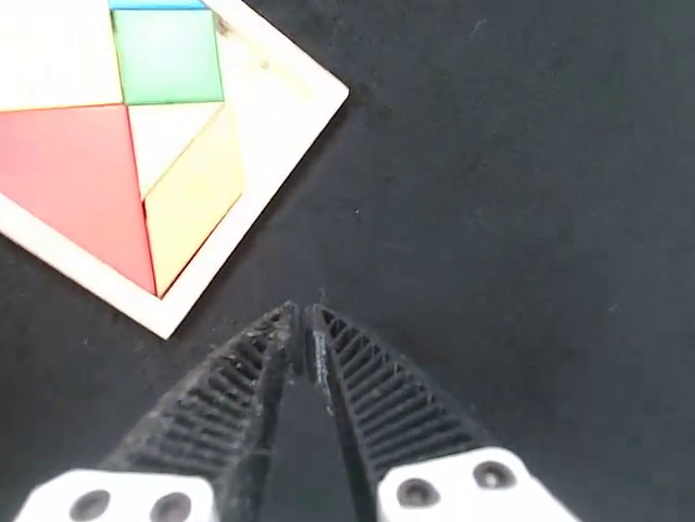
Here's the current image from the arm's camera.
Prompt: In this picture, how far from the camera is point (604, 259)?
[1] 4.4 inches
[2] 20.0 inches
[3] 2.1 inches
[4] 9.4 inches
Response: 4

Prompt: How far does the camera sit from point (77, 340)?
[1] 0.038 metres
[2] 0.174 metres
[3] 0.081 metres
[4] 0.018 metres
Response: 2

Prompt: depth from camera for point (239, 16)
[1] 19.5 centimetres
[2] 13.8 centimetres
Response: 1

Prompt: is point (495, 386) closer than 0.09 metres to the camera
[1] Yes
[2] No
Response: 2

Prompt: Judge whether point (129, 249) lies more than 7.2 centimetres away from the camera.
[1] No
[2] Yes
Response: 2

